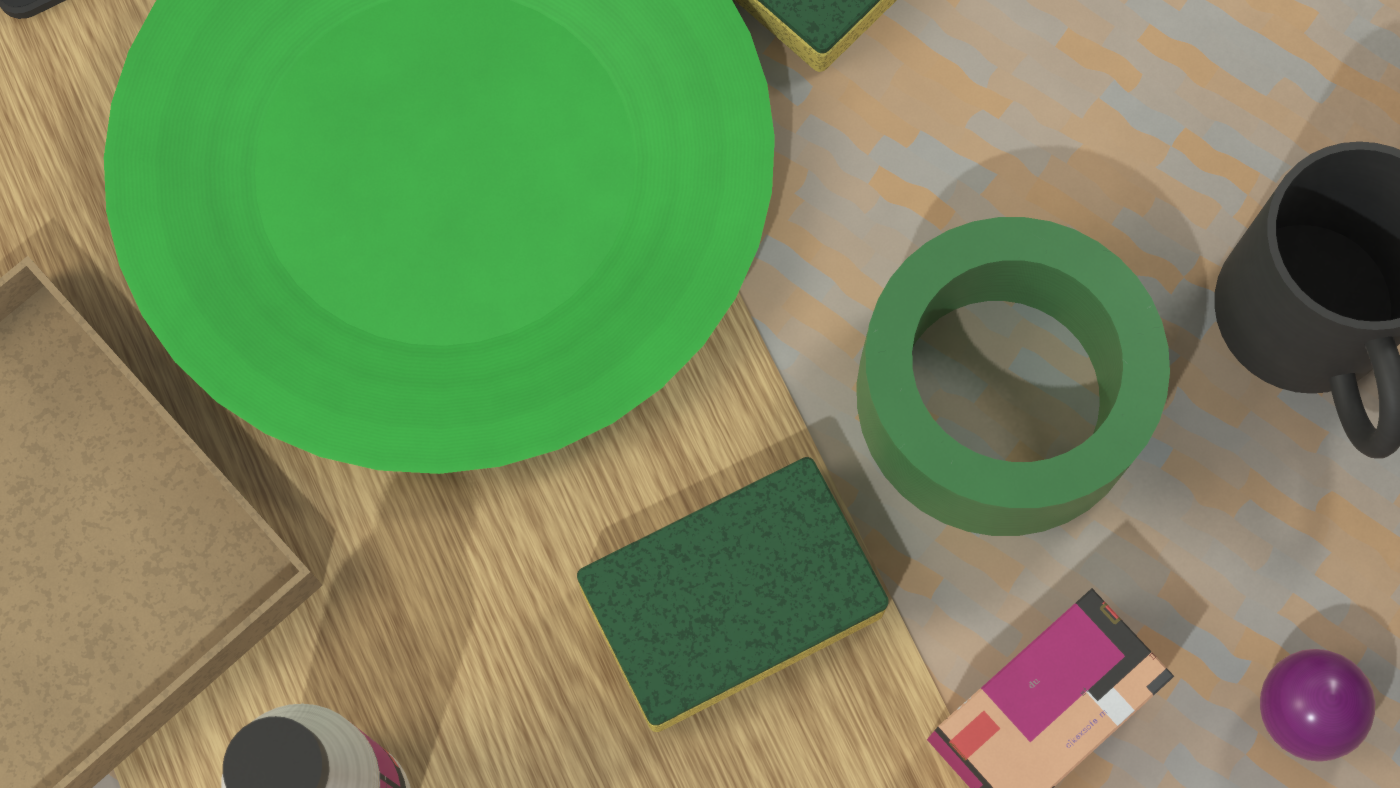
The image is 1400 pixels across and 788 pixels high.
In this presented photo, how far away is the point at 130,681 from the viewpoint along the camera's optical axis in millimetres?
796

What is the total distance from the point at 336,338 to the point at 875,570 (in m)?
0.222

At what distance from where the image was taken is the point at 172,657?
0.798 meters

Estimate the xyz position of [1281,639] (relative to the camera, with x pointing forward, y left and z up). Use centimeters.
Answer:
(80.4, -21.5, -9.1)

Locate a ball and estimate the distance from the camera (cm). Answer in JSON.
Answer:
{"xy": [1317, 705], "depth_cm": 75.8}

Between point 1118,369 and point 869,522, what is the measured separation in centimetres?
10.8

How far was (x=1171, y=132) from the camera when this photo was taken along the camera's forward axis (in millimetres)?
858

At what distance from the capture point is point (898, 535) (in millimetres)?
814

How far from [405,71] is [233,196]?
0.275ft

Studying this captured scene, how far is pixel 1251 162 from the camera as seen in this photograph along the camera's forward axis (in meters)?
0.854

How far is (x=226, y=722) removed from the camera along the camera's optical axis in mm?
795

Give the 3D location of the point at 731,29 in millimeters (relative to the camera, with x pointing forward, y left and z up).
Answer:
(846, -12, 142)

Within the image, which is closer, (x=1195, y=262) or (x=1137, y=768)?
(x=1137, y=768)

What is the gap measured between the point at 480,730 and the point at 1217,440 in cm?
29.7

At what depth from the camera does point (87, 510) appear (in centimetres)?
81.3

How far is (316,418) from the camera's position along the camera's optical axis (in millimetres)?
807

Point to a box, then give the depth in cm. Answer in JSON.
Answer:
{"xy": [1052, 701], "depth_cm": 75.4}

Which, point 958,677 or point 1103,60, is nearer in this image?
point 958,677
